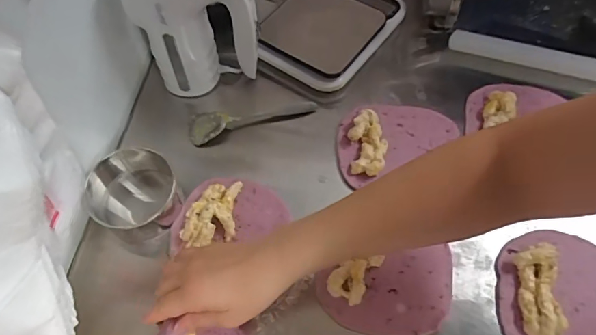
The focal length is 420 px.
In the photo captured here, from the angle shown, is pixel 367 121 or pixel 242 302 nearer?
pixel 242 302

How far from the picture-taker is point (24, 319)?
312 millimetres

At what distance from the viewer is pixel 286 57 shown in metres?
0.56

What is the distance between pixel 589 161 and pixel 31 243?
15.74 inches

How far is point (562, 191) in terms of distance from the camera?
0.32m

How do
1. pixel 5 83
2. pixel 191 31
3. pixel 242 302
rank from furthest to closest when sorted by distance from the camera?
pixel 191 31, pixel 242 302, pixel 5 83

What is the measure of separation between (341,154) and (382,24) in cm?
20.4

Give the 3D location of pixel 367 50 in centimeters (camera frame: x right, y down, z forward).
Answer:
(9.0, -15.5, 58.0)

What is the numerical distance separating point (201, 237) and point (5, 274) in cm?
19.4

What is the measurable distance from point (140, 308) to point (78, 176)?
200 mm

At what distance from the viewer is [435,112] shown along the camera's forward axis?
54.6cm

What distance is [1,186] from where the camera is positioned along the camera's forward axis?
252mm

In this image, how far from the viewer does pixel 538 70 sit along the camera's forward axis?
23.42 inches

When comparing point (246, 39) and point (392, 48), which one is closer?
point (246, 39)

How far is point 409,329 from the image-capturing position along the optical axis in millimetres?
422

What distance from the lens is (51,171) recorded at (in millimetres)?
385

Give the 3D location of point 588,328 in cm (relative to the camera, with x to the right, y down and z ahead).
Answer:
(27.4, 15.3, 42.4)

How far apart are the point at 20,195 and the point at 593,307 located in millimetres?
509

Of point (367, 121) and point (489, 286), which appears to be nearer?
point (489, 286)

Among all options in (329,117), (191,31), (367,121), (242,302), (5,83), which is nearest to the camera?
(5,83)

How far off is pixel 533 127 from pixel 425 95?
0.25 meters

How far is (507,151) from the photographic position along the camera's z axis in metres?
0.33

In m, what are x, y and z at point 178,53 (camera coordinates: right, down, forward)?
(-0.142, -0.135, 0.496)
